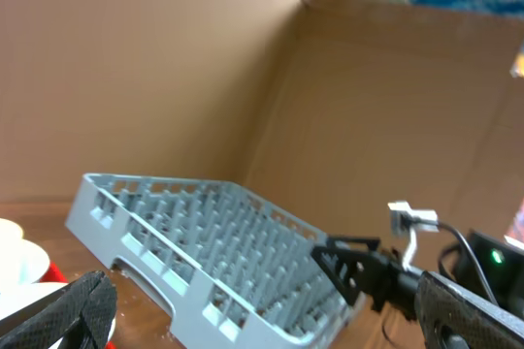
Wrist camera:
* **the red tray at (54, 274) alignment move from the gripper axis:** 11.2 inches left; 9.2 inches down
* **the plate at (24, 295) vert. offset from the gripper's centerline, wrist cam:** 7.4 inches down
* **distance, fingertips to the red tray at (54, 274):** 17.5 inches
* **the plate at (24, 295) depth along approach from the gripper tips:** 6.7 inches
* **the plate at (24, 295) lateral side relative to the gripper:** Left
